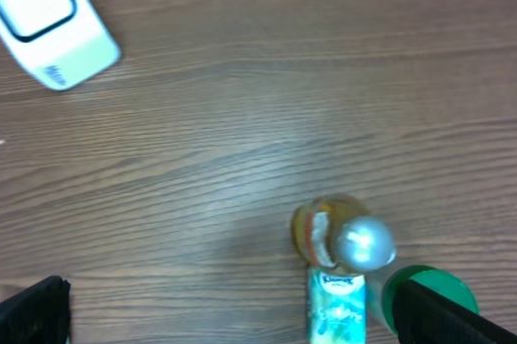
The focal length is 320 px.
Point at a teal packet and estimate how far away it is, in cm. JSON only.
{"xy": [335, 291], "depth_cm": 30.3}
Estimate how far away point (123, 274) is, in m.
0.34
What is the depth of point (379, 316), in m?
0.28
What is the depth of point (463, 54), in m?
0.36
